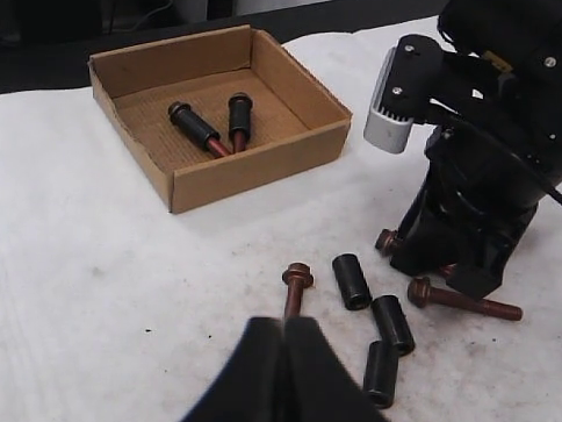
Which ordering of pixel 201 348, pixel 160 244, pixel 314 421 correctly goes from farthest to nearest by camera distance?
pixel 160 244, pixel 201 348, pixel 314 421

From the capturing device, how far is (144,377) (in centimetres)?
31.5

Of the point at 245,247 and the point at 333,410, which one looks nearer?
the point at 333,410

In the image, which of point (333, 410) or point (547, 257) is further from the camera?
point (547, 257)

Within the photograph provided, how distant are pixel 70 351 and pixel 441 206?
0.733 feet

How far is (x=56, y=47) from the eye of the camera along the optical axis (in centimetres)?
52.4

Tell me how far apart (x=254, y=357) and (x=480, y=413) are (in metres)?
0.276

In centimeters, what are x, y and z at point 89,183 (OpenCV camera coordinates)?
(-13.7, -2.0, 41.0)

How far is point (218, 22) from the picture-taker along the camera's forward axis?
0.599m

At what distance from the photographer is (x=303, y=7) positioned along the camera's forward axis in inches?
25.51

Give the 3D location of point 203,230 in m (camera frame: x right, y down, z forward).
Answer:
(-0.053, 0.014, 0.395)

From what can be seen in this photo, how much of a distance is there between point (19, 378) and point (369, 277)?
0.219 meters

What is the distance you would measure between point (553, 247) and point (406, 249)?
138 millimetres

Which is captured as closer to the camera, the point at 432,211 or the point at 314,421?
the point at 314,421

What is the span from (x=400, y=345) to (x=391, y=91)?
5.81 inches

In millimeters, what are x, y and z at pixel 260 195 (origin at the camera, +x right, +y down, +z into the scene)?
(-15, -11, 427)

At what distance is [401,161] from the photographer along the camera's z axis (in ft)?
1.578

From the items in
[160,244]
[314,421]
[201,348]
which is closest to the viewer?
[314,421]

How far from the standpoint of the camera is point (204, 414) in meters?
0.080

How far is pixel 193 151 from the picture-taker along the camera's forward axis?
447 millimetres

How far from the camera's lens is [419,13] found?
678mm

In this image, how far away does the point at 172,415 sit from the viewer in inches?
11.93

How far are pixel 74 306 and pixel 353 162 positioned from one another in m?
0.244
